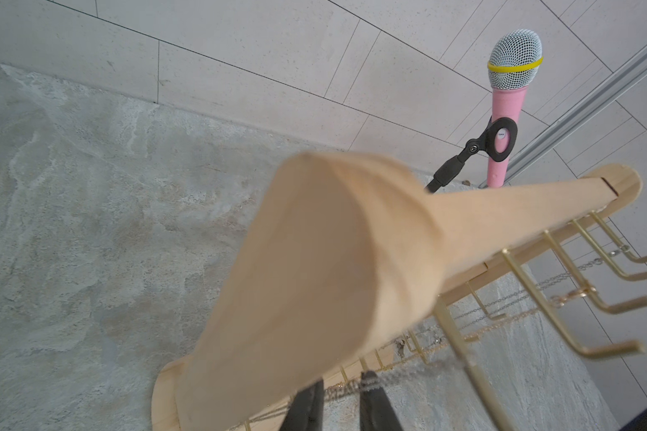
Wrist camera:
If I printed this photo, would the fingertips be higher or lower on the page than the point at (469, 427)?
In the photo, the fingertips appear higher than the point at (469, 427).

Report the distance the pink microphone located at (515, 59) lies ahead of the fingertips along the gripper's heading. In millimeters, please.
265 mm along the approach axis.

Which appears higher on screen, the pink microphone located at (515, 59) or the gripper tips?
In the image, the pink microphone located at (515, 59) appears higher than the gripper tips.

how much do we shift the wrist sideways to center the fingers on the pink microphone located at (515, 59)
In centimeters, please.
Probably 17.7 cm right.

